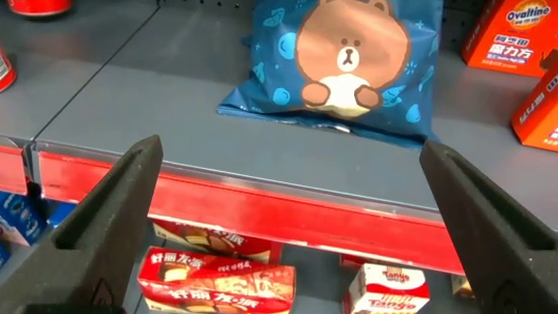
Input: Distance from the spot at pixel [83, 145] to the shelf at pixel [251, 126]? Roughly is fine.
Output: Approximately 6 in.
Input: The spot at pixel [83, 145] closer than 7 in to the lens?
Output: No.
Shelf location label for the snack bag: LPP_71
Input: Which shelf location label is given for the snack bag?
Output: The snack bag's shelf location label is LPP_71.
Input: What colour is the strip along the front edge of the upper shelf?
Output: Bright red
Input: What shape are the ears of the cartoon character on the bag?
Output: Round
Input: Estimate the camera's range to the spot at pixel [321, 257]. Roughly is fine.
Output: Approximately 26 in.
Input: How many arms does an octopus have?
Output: An octopus has eight arms.
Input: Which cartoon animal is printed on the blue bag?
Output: Bear
